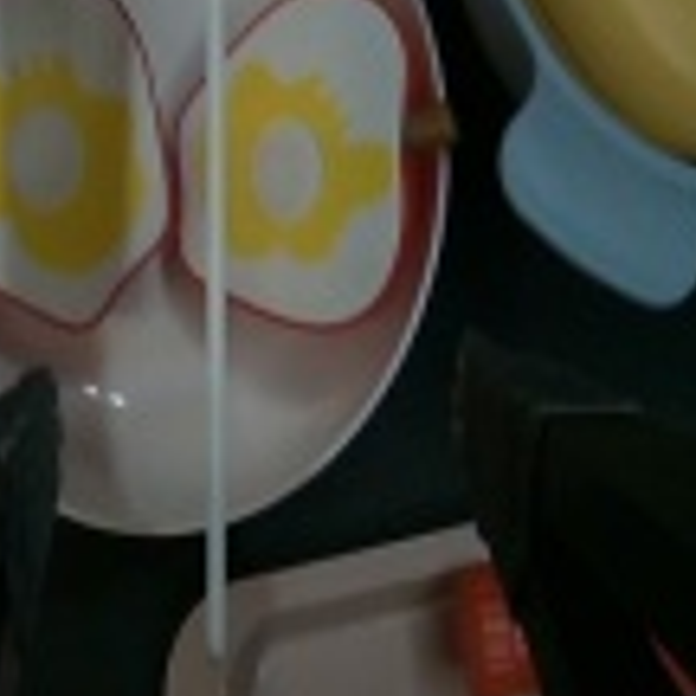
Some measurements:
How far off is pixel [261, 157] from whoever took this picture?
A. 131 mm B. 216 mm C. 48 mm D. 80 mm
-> B
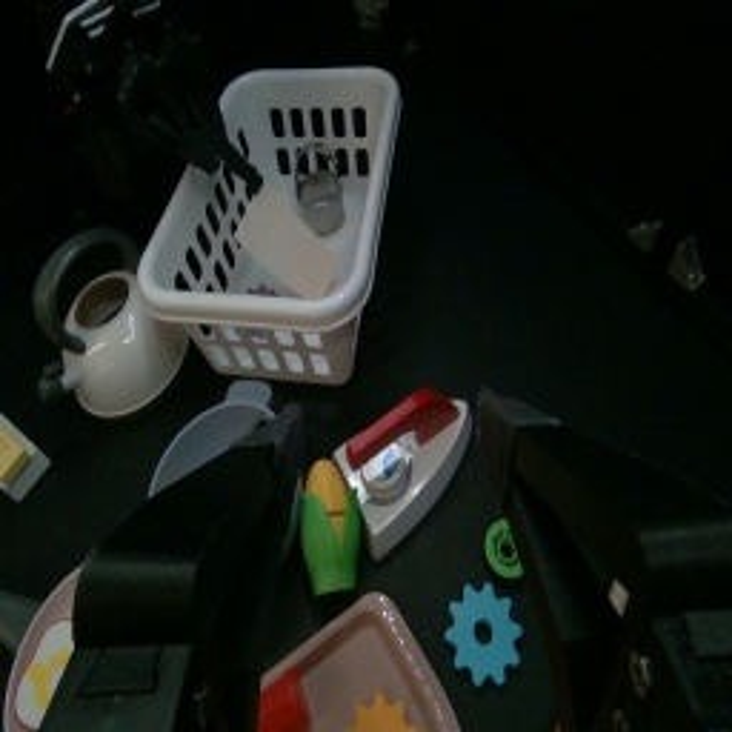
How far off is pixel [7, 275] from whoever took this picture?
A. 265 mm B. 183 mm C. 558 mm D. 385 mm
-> C
